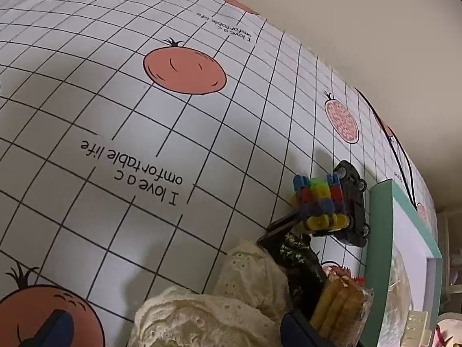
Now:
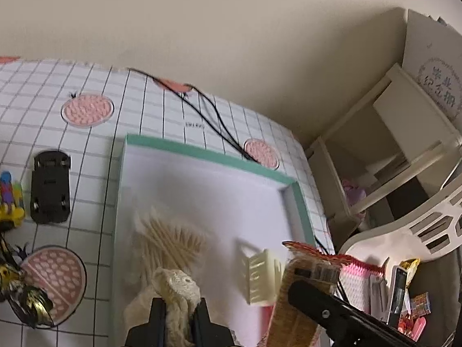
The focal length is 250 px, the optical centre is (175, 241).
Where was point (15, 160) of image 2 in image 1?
[302, 145]
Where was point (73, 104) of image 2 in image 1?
[332, 107]
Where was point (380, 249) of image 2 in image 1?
[452, 328]
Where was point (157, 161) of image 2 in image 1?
hidden
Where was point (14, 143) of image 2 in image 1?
[296, 123]
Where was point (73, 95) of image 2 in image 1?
[328, 95]
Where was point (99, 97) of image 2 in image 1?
[347, 111]
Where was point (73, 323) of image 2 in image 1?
hidden
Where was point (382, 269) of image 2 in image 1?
[444, 344]
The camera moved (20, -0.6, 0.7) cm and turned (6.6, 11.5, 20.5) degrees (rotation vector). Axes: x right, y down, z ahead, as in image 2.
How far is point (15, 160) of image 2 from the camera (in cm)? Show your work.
In image 1: (302, 145)
Lens distortion: too large to triangulate
Depth by eye ≈ 20.5 cm
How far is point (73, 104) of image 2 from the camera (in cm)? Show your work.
In image 1: (332, 107)
Lens distortion: too large to triangulate
Depth by eye ≈ 25.7 cm
